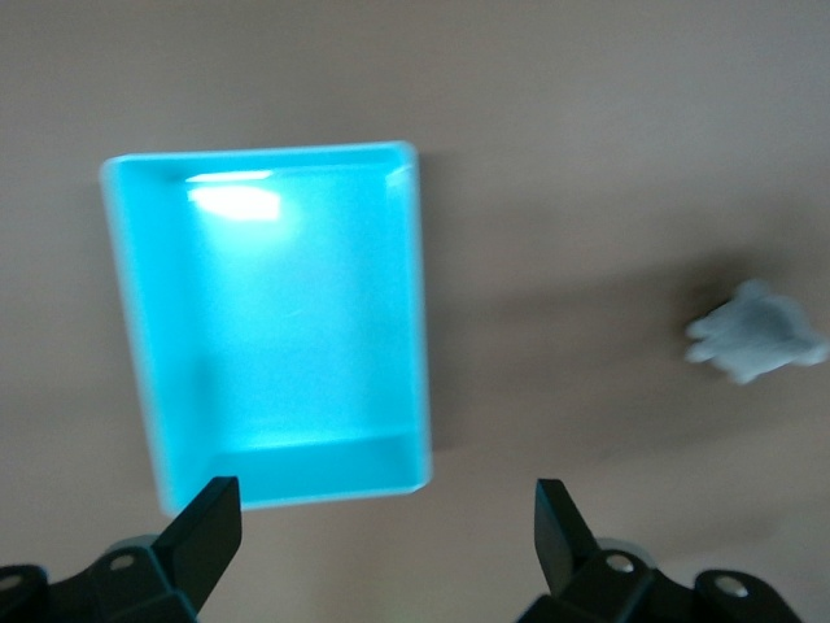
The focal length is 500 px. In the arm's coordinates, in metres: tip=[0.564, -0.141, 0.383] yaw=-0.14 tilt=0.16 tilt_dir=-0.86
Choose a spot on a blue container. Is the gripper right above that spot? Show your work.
Blue container: at (269, 262)
Where the gripper would land: (367, 307)
Gap right in the image ~ -0.099 m
Gap up in the image ~ 0.052 m
Image right, in the arm's axes = (cos(yaw), sin(yaw)) = (cos(-0.14), sin(-0.14)) = (0.990, -0.140)
Image up, in the arm's axes = (-sin(yaw), cos(yaw)) = (0.140, 0.990)
Move = gap right * image right + gap up * image up = -0.099 * (0.990, -0.140) + 0.052 * (0.140, 0.990) = (-0.091, 0.065) m
Goal = tip + move = (0.564, -0.141) + (-0.091, 0.065) = (0.473, -0.076) m
Distance to move = sqrt((-0.091)**2 + 0.065**2) = 0.112 m
Lined up (within 0.02 m)? 0.112 >= 0.02, so no
